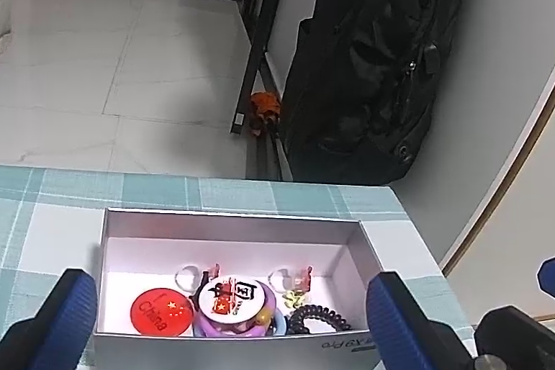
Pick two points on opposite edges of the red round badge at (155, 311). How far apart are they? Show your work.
True span ≈ 4.2 cm
Edges: (130, 311), (192, 313)
Apparent span = √((192 - 130)² + (313 - 311)²) = 62 px
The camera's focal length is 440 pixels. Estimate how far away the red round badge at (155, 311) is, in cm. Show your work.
Depth = focal length × true span / apparent span = 440 × 4.2 / 62 = 29.8 cm
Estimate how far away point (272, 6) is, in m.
1.068
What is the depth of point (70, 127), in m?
1.175
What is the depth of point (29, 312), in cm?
26.6
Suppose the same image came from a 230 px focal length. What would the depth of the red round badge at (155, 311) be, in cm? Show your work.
Depth = focal length × true span / apparent span = 230 × 4.2 / 62 = 15.6 cm
